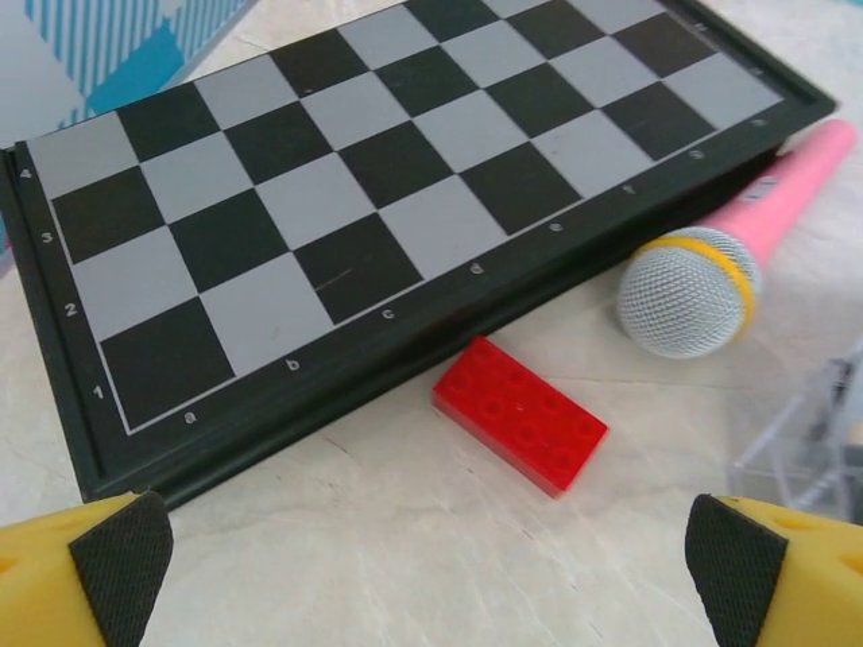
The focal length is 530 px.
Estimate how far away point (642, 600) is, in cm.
19.3
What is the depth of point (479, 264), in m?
0.211
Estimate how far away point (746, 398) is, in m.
0.227
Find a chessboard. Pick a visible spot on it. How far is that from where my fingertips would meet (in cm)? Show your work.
Where the fingertips would meet: at (428, 525), depth ≈ 9.3 cm
Chessboard: at (391, 175), depth ≈ 23.3 cm
Forward = object depth − fingertip depth = 23.3 − 9.3 = 14.0 cm
Right of the fingertips ≈ -1.5 cm
Down from the fingertips ≈ -10.1 cm
Total distance = √(forward² + right² + down²) = √(14.0² + (-1.5)² + (-10.1)²) = 17.3 cm
